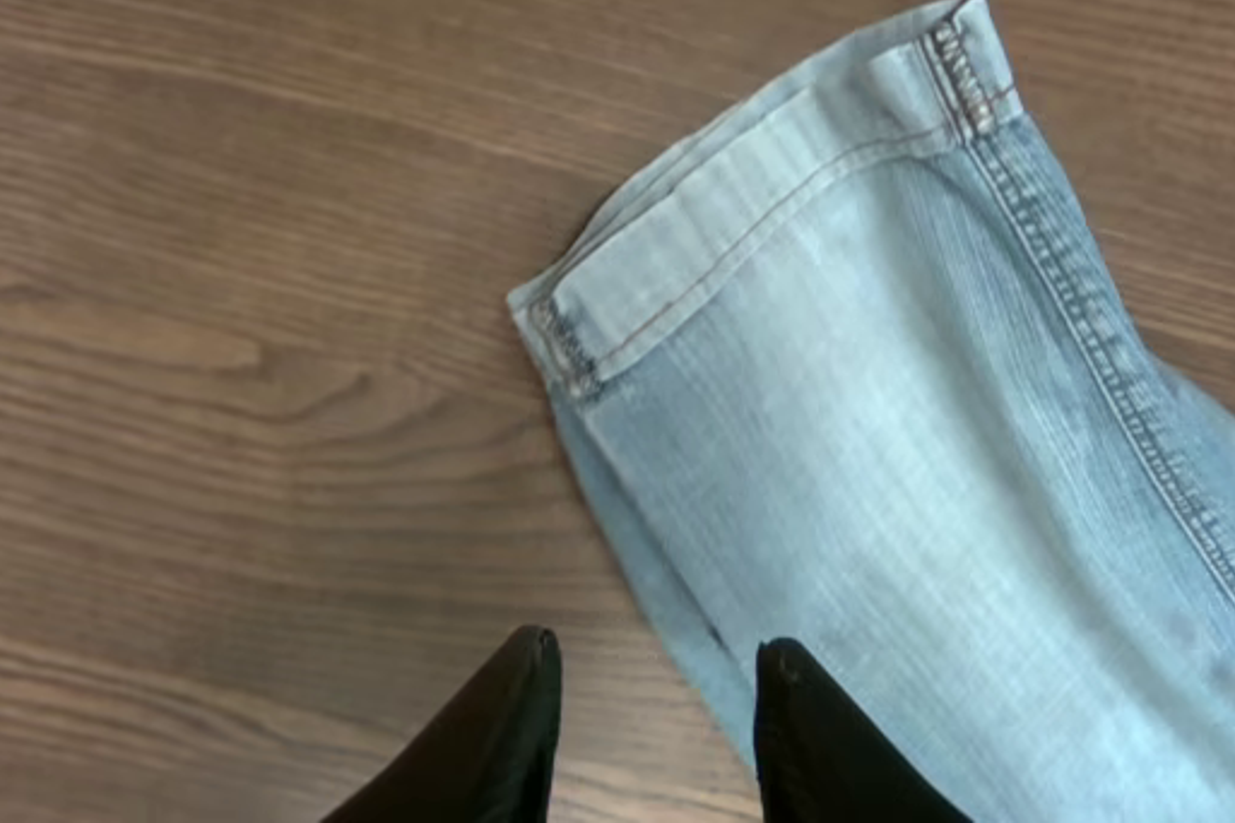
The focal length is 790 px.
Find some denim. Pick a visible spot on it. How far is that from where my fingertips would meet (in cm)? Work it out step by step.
Where the fingertips would meet: pixel (656, 668), depth ~ 9.5 cm
Denim: pixel (978, 439), depth ~ 30.0 cm
Ahead = object depth - fingertip depth = 30.0 - 9.5 = 20.5 cm
Right of the fingertips ~ 12.2 cm
Down from the fingertips ~ -1.6 cm
Distance = sqrt(ahead**2 + right**2 + down**2) = sqrt(20.5**2 + 12.2**2 + (-1.6)**2) = 23.9 cm
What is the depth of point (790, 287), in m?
0.294
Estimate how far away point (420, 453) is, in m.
0.283
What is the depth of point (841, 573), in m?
0.295
